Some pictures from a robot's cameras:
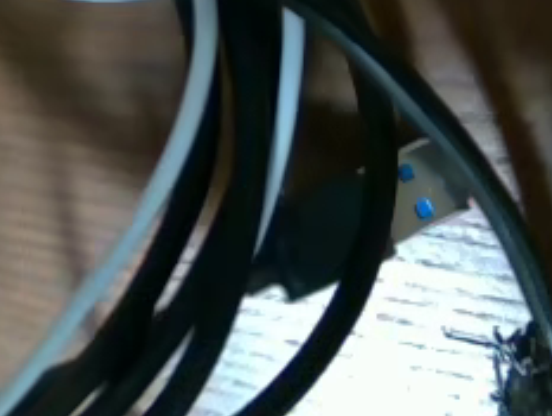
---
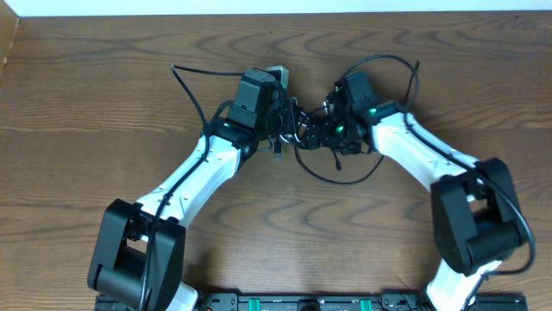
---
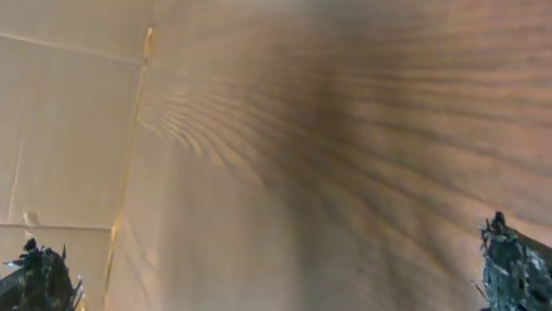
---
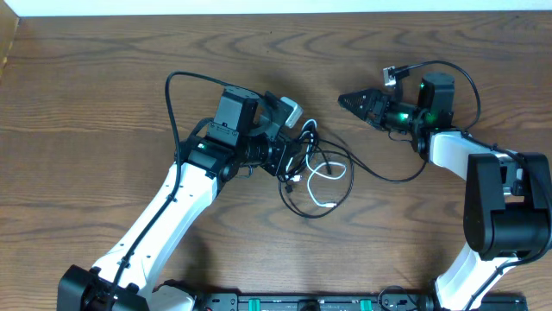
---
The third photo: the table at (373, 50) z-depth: 24 centimeters.
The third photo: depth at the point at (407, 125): 21 centimeters.
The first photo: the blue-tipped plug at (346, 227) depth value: 13 centimeters.
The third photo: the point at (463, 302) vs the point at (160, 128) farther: The point at (160, 128).
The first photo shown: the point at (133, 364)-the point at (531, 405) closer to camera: The point at (531, 405).
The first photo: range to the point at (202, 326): 13 centimeters.
